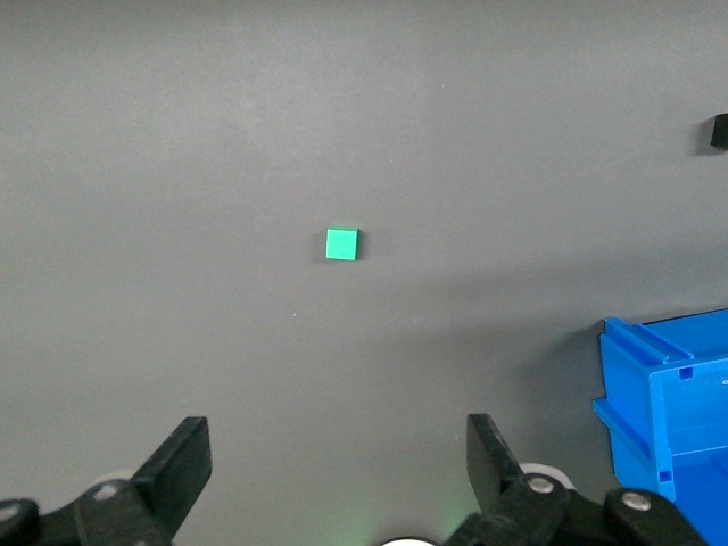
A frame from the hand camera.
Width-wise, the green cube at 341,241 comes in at 3.6 cm.
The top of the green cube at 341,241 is 2.9 cm above the table.
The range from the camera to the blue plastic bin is 43.6 cm.
